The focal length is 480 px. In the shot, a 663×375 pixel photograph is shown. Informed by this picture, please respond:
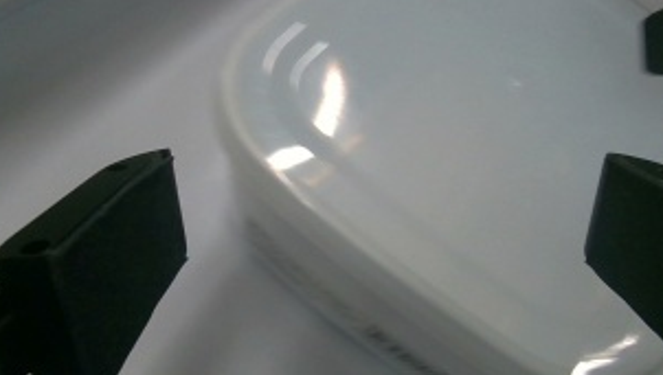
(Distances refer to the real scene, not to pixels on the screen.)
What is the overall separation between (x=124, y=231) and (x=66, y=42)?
0.12 metres

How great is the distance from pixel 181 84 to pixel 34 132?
0.157 feet

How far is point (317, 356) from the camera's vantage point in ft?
0.46

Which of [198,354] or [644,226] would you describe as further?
[198,354]

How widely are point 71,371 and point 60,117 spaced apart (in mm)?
111

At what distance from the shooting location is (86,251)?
2.77 inches

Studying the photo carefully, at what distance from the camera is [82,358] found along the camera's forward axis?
6.9cm

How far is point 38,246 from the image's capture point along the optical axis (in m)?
0.07

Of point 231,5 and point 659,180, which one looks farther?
point 231,5

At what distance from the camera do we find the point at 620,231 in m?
0.09

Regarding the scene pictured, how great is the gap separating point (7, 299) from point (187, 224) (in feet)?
0.28

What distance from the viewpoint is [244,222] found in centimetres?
15.3

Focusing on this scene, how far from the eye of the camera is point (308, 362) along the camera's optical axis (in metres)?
0.14

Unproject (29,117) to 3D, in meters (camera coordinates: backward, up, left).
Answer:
(-0.153, 0.022, 0.095)

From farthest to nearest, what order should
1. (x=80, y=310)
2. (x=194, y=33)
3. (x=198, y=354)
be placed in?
(x=194, y=33), (x=198, y=354), (x=80, y=310)

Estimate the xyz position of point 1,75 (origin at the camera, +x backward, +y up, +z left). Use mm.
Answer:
(-157, 36, 106)

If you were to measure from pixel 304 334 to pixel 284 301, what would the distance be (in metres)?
0.01

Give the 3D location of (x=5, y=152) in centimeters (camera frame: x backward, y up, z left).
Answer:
(-14.7, 1.1, 9.8)

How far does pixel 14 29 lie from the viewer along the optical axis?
0.17 meters

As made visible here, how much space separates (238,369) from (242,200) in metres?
0.05

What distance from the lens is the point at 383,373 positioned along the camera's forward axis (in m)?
0.14

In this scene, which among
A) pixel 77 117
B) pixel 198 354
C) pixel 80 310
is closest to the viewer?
pixel 80 310

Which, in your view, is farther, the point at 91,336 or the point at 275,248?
the point at 275,248
